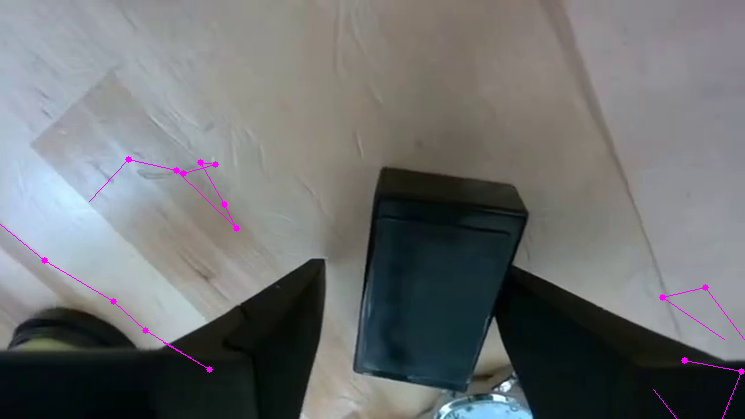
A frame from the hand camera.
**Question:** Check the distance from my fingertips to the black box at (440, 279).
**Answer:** 23 mm

